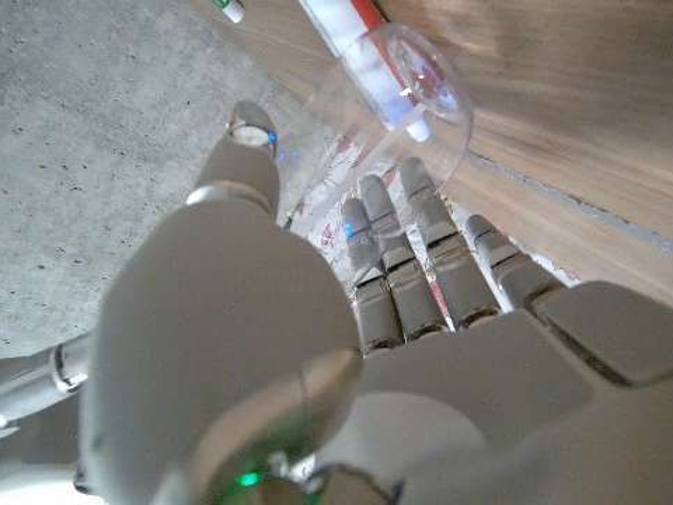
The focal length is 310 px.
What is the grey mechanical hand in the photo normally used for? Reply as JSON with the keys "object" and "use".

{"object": "mechanical hand", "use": "gripping and moving things"}

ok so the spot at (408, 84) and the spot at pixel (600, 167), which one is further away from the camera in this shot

Of the spot at (408, 84) and the spot at pixel (600, 167), the more distant from the viewpoint is the spot at pixel (600, 167).

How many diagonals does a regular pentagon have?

Five diagonals

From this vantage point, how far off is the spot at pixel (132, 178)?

The camera is separated from the spot at pixel (132, 178) by 72.8 cm.

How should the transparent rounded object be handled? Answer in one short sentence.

Hold it gently but securely so that it doesn't slip or crack.

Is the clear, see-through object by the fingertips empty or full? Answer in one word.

Empty

